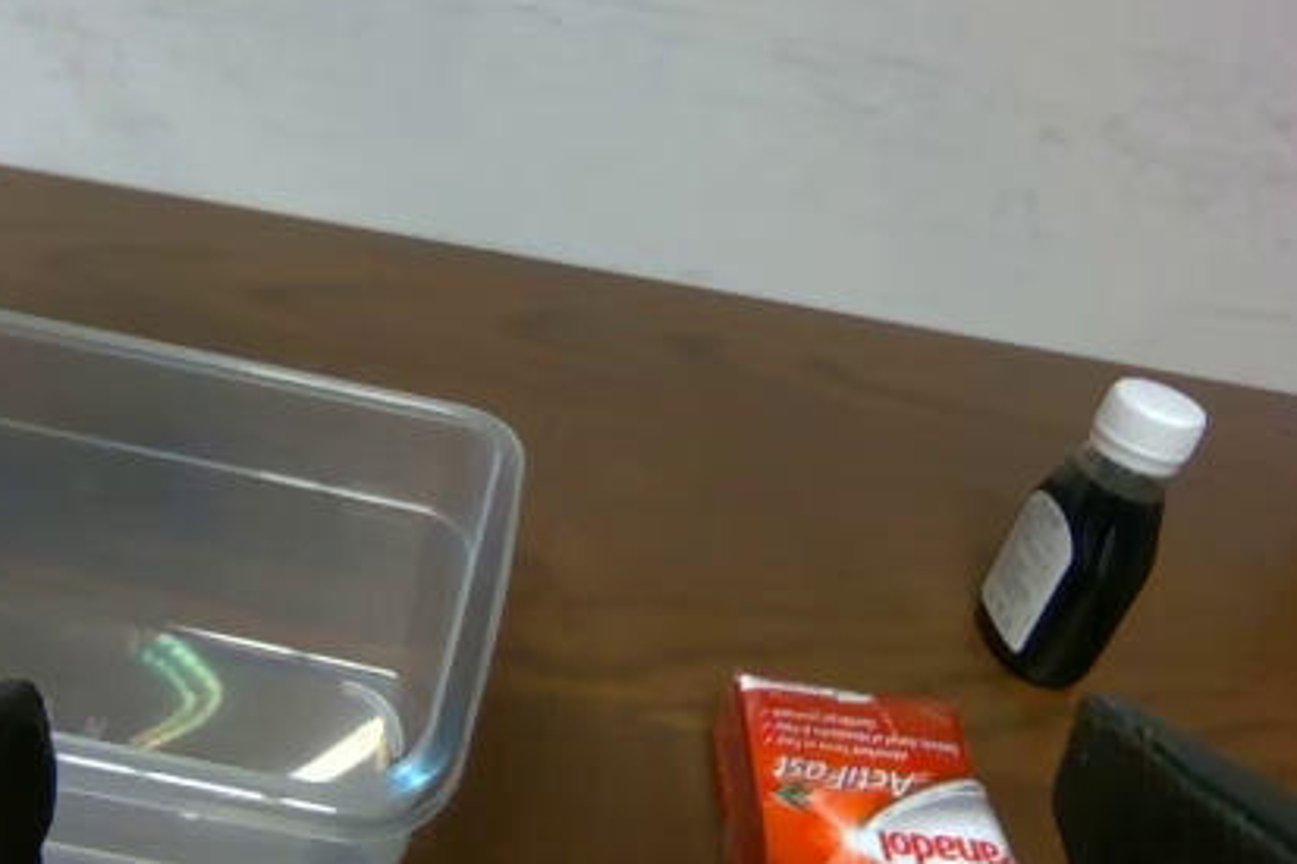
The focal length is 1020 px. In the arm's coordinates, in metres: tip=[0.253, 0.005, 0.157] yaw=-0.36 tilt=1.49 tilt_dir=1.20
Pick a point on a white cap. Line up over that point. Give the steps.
White cap: pixel (1150, 419)
Spot straight below the gripper: below the image
Gap right in the image ≈ 0.202 m
Gap up in the image ≈ 0.217 m
Image right, in the arm's axes = (cos(yaw), sin(yaw)) = (cos(-0.36), sin(-0.36)) = (0.936, -0.352)
Image up, in the arm's axes = (-sin(yaw), cos(yaw)) = (0.352, 0.936)
Move = gap right × image right + gap up × image up = 0.202 × (0.936, -0.352) + 0.217 × (0.352, 0.936) = (0.265, 0.132) m
Target = tip + move = (0.253, 0.005) + (0.265, 0.132) = (0.518, 0.137) m
Distance to move = √(0.265² + 0.132²) = 0.296 m
Lined up to begin with (within 0.02 m)? 0.296 ≥ 0.02, so no
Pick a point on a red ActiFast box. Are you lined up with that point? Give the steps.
Red ActiFast box: pixel (871, 862)
Spot straight below the gripper: below the image
Gap right in the image ≈ 0.095 m
Gap up in the image ≈ 0.096 m
Image right, in the arm's axes = (cos(yaw), sin(yaw)) = (cos(-0.36), sin(-0.36)) = (0.936, -0.352)
Image up, in the arm's axes = (-sin(yaw), cos(yaw)) = (0.352, 0.936)
Move = gap right × image right + gap up × image up = 0.095 × (0.936, -0.352) + 0.096 × (0.352, 0.936) = (0.123, 0.056) m
Target = tip + move = (0.253, 0.005) + (0.123, 0.056) = (0.376, 0.061) m
Distance to move = √(0.123² + 0.056²) = 0.135 m
Lined up (within 0.02 m)? 0.135 ≥ 0.02, so no
